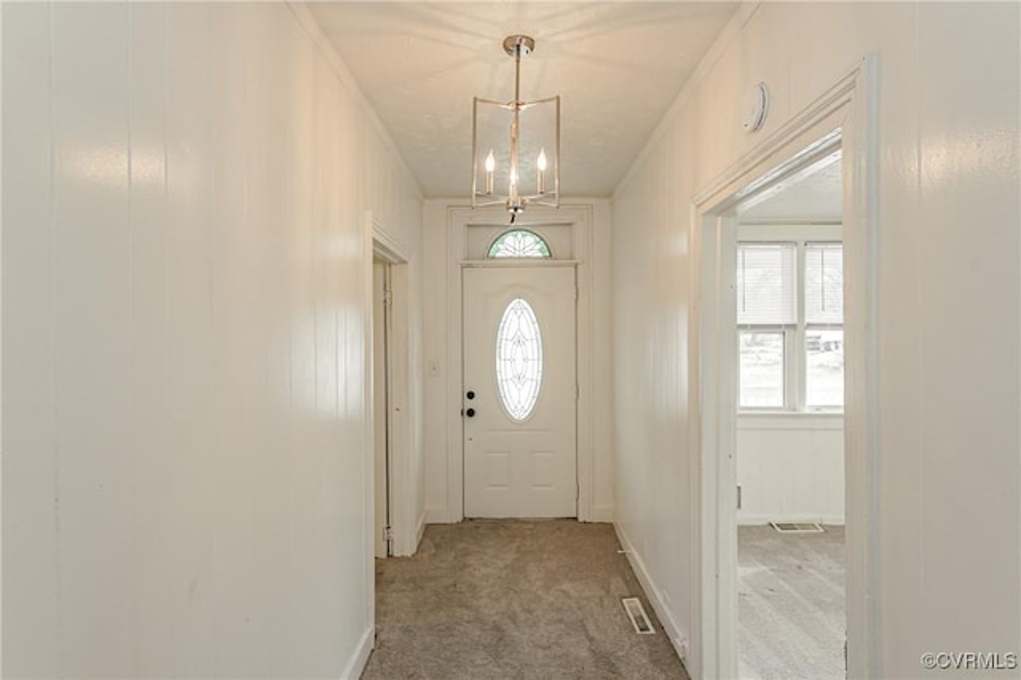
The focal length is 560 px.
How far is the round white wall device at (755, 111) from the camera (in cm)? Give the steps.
Opposite edges: (758, 83), (753, 133)
Actual size ≈ 15.7 cm
Size in the image = √((758 − 753)² + (133 − 83)²) = 50 px
Depth = focal length × actual size ÷ size in the image = 560 × 15.7 ÷ 50 = 175.8 cm
